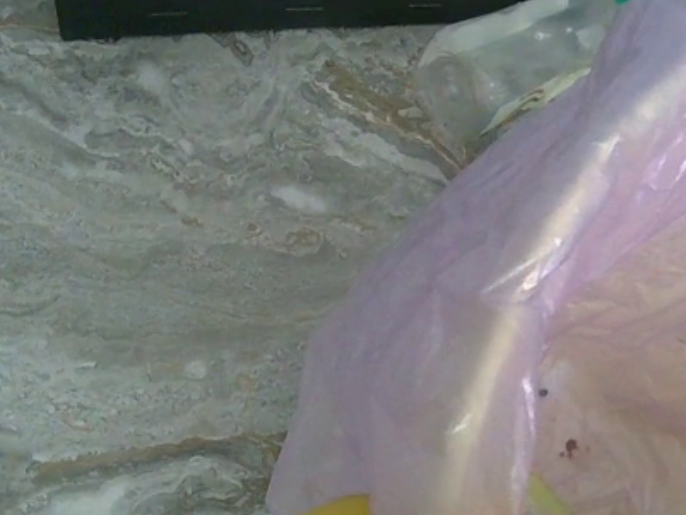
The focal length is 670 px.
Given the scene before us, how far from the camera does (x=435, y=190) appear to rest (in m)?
0.422

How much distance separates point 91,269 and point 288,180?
11.9 centimetres

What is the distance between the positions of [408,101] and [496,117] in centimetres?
6.8

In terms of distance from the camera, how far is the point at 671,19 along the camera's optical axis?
0.344 feet

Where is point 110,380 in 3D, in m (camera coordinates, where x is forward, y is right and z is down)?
(0.346, -0.118, 0.063)

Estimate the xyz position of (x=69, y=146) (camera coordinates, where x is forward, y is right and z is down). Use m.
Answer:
(0.377, -0.149, -0.060)

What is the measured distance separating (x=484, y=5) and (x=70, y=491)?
37.4 centimetres

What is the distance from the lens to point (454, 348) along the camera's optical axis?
7.5cm

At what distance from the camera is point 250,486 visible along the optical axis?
0.346m

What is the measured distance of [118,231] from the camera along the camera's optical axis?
370 mm

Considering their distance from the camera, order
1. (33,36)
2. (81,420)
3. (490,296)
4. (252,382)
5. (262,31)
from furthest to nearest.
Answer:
1. (262,31)
2. (33,36)
3. (252,382)
4. (81,420)
5. (490,296)

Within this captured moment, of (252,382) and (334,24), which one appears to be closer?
(252,382)

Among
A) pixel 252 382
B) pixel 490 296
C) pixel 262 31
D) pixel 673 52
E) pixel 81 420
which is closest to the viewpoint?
pixel 490 296

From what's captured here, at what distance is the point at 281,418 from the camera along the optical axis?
1.180 feet

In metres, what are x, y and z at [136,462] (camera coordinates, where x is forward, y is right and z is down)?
(0.338, -0.103, 0.103)

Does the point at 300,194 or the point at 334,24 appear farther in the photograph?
the point at 334,24

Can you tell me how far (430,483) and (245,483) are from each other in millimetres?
301

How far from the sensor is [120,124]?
1.271 feet

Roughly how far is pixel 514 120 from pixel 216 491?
0.278 m

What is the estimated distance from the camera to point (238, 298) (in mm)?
374

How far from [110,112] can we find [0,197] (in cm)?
7.5

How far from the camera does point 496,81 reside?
1.253ft
